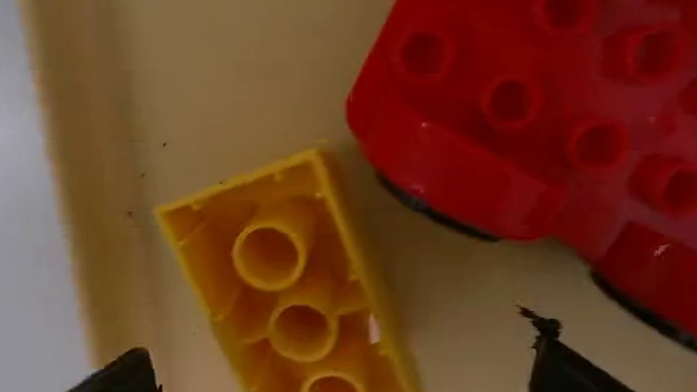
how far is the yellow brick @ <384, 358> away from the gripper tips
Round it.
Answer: 1 centimetre
